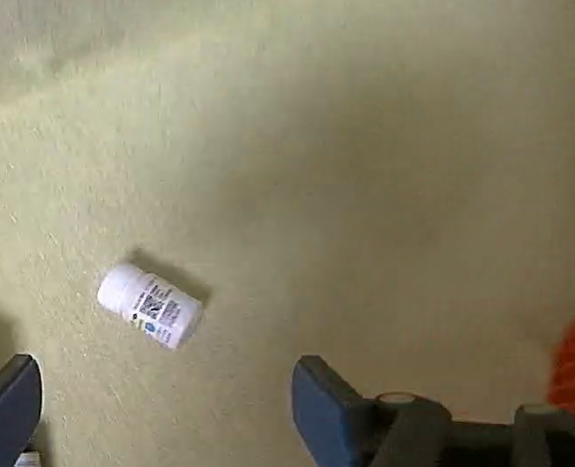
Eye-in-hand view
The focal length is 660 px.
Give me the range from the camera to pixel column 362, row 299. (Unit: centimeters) 33.9 cm
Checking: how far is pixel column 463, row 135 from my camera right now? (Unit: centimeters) 38.8 cm
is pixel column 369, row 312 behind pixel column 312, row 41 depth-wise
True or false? false
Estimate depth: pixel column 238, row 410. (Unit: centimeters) 30.6 cm
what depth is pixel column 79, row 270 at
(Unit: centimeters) 31.6 cm
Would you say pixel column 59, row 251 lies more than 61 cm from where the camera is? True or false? false
